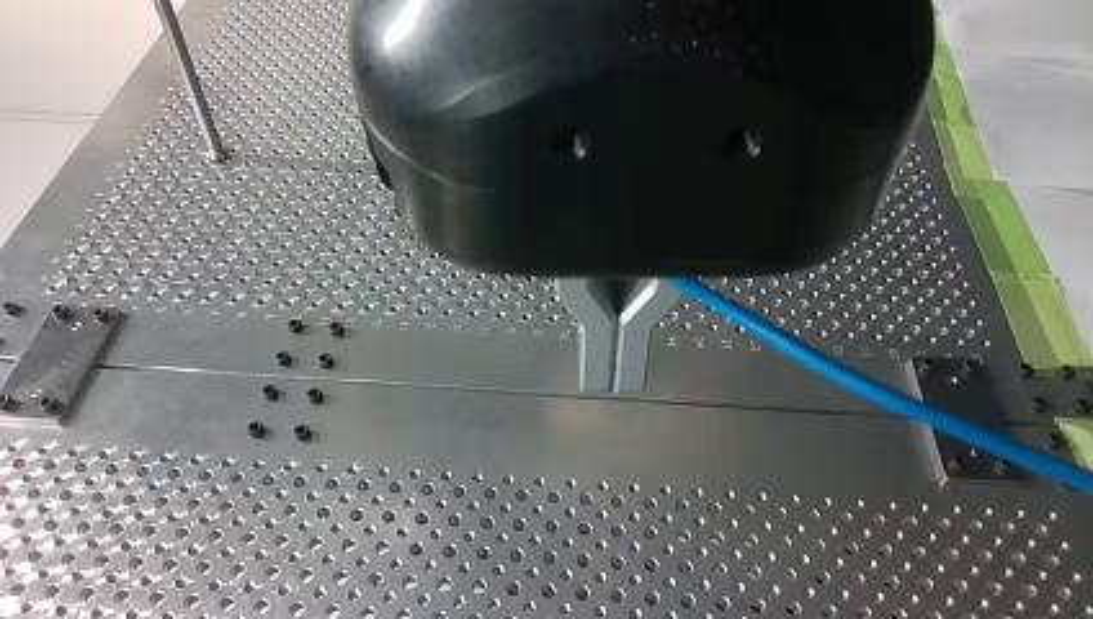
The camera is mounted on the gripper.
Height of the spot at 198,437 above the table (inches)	0.0
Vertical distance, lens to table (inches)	17.3
